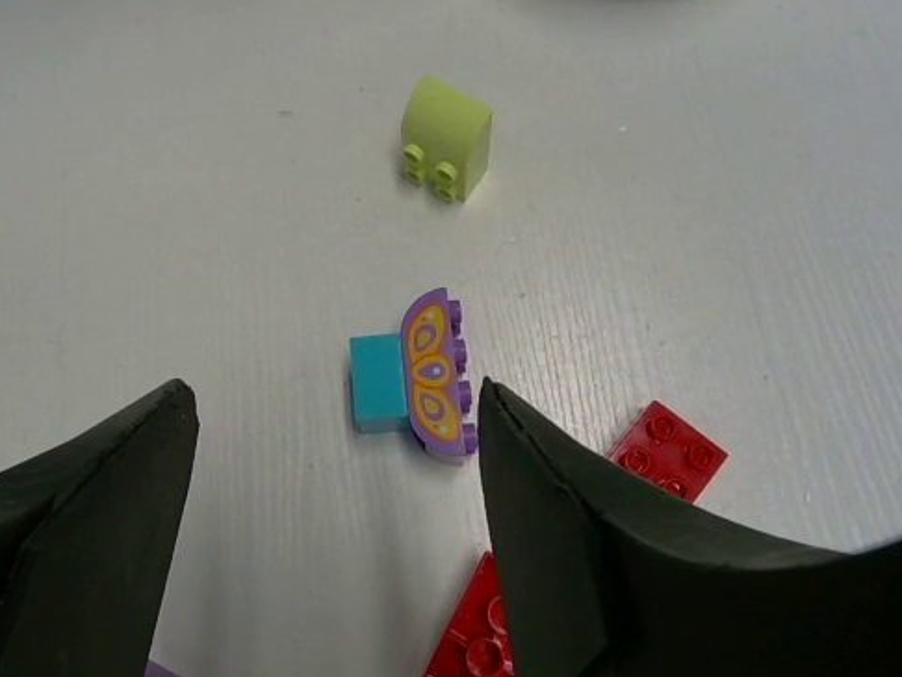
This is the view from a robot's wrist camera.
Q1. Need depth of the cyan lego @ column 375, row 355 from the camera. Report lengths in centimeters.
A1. It's roughly 26.9 centimeters from the lens.

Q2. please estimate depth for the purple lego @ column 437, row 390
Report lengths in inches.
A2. Close to 10.3 inches.

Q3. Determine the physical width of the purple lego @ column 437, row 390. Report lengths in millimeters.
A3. Somewhere near 19 millimeters.

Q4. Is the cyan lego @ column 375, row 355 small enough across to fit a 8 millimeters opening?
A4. No.

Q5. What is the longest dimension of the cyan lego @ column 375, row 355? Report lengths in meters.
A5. It measures roughly 0.035 meters.

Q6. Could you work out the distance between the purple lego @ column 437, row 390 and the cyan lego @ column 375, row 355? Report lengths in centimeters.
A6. It's about 2.6 centimeters.

